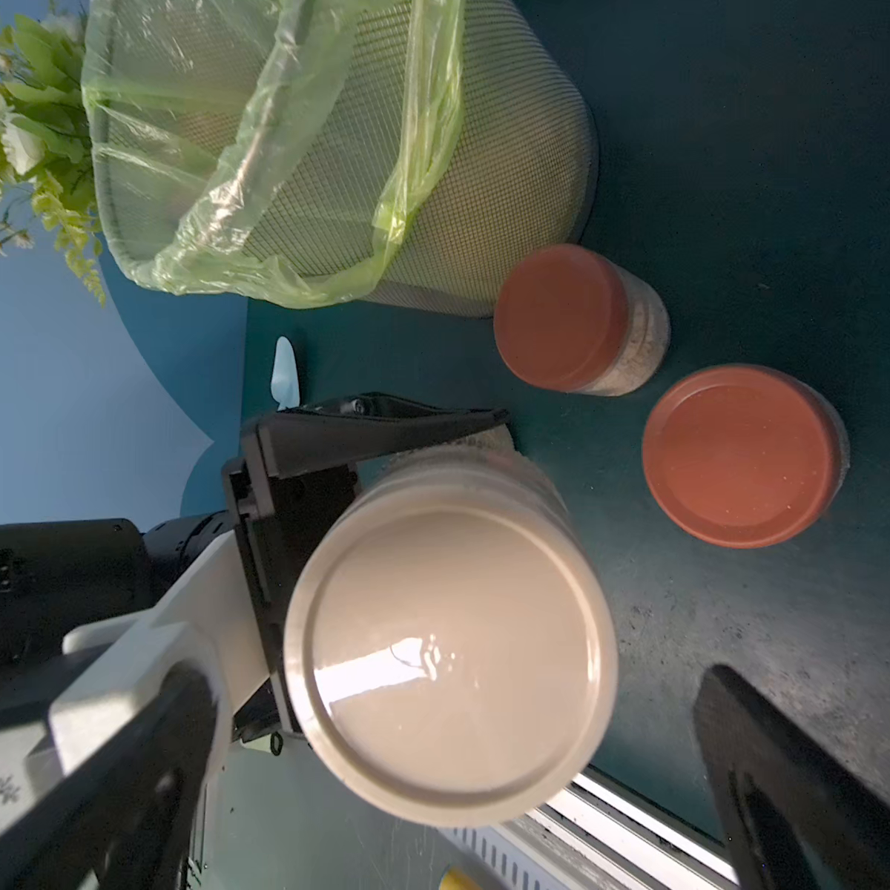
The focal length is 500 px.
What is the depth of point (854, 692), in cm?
28.9
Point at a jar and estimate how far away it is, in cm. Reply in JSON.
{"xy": [582, 320], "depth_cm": 28.8}
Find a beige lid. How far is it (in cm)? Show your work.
Location: (449, 638)
Opposite edges: (305, 731), (593, 574)
Span in the image = sqrt((593 - 305)**2 + (731 - 574)**2) = 328 px
Real span ~ 7.6 cm
Distance = focal length * real span / span in the image = 500 * 7.6 / 328 = 11.6 cm
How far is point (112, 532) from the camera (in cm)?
21.8
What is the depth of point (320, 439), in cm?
16.6
